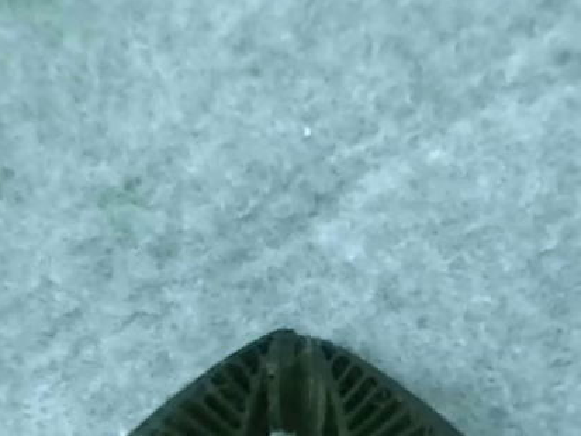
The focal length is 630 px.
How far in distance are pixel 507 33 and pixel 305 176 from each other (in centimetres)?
4.0

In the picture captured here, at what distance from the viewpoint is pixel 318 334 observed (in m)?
0.116

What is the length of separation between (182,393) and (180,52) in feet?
0.184

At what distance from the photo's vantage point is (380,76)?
0.343 feet

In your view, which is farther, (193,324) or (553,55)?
(193,324)

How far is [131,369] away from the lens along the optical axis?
124 mm

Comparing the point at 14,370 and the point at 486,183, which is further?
the point at 14,370

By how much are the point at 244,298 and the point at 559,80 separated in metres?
0.066

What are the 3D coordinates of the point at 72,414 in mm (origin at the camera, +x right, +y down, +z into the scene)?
(-43, 39, 129)

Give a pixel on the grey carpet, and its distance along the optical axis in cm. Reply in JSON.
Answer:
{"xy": [307, 107], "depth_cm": 10.8}

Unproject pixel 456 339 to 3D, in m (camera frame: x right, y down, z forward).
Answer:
(0.030, 0.022, 0.111)

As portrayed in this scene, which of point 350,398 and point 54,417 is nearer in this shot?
point 350,398

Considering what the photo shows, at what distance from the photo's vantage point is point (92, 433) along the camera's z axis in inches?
5.08

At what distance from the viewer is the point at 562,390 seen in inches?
4.33

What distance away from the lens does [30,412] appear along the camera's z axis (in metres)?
0.131

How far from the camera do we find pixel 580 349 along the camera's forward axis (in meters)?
0.108

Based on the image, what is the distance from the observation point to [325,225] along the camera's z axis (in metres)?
0.111

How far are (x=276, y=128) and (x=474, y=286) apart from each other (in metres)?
0.044
